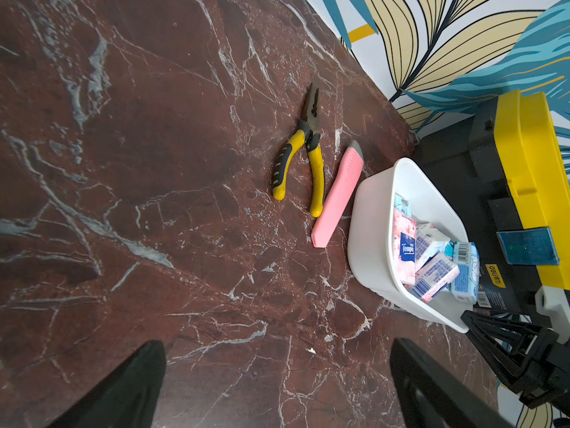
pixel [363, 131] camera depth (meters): 0.378
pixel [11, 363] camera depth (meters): 0.119
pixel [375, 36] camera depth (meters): 0.393
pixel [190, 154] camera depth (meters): 0.196
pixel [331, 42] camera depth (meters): 0.358
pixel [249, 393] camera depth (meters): 0.198
